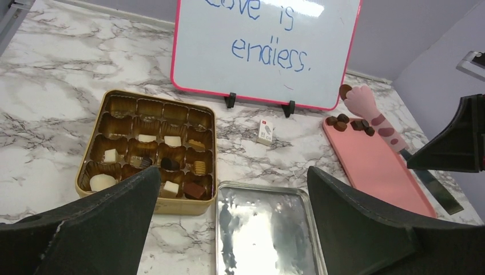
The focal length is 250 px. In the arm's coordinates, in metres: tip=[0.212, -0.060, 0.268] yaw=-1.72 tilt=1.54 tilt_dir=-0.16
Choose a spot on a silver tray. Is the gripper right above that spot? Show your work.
Silver tray: pixel (266, 236)
Spot straight below the gripper: (171, 263)
Offset right in the image ≈ 0.145 m
Offset up in the image ≈ 0.052 m
Image right, in the arm's axes = (cos(yaw), sin(yaw)) = (cos(-1.72), sin(-1.72)) = (-0.149, -0.989)
Image up, in the arm's axes = (-sin(yaw), cos(yaw)) = (0.989, -0.149)
Move = offset right × image right + offset up × image up = 0.145 × (-0.149, -0.989) + 0.052 × (0.989, -0.149) = (0.030, -0.151) m
New position = tip + move = (0.212, -0.060) + (0.030, -0.151) = (0.242, -0.211) m
Distance to move = √(0.030² + (-0.151)²) = 0.154 m
Lined up (within 0.02 m)? 0.154 ≥ 0.02, so no
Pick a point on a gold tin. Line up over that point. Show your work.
Gold tin: pixel (135, 114)
Spot straight below the gripper: (171, 263)
Offset right in the image ≈ -0.103 m
Offset up in the image ≈ 0.217 m
Image right, in the arm's axes = (cos(yaw), sin(yaw)) = (cos(-1.72), sin(-1.72)) = (-0.149, -0.989)
Image up, in the arm's axes = (-sin(yaw), cos(yaw)) = (0.989, -0.149)
Move = offset right × image right + offset up × image up = -0.103 × (-0.149, -0.989) + 0.217 × (0.989, -0.149) = (0.230, 0.070) m
New position = tip + move = (0.212, -0.060) + (0.230, 0.070) = (0.442, 0.010) m
Distance to move = √(0.230² + 0.070²) = 0.240 m
Lined up already (within 0.02 m)? 0.240 ≥ 0.02, so no
